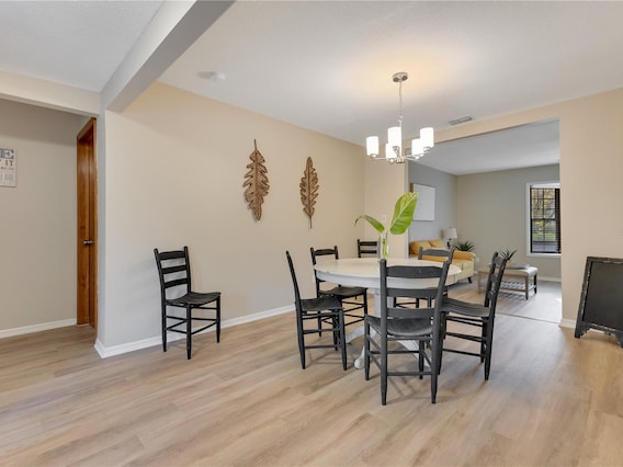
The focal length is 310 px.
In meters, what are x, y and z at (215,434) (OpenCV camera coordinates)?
(-0.54, 1.12, 1.72)

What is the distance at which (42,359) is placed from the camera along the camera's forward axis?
269 cm

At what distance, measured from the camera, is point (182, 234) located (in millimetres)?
3220

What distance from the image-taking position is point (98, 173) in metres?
2.93

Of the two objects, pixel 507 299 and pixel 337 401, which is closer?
pixel 337 401

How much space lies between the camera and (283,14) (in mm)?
2072

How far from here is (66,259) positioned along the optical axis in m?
3.64

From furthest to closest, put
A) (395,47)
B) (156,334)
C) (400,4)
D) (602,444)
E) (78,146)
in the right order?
(78,146) > (156,334) > (395,47) > (400,4) > (602,444)

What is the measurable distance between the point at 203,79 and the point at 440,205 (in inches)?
252

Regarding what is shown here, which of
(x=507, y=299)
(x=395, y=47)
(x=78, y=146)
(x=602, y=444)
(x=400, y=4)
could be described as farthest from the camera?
(x=507, y=299)

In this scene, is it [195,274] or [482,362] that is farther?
[195,274]

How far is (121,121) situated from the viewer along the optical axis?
2824mm

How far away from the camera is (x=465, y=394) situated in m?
2.13

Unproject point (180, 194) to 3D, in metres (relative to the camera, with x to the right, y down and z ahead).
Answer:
(-1.36, -0.40, 3.20)

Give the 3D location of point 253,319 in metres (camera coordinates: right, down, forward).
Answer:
(-0.71, 1.06, 3.81)

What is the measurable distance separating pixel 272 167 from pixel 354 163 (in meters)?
1.79

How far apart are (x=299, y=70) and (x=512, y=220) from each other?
22.8 feet

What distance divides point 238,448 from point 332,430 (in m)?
0.52

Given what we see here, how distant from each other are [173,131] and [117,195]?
86 cm

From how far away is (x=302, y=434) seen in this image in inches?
67.7

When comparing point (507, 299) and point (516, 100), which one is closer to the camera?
point (516, 100)

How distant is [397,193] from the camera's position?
505cm

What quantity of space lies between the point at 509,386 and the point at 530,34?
2561mm
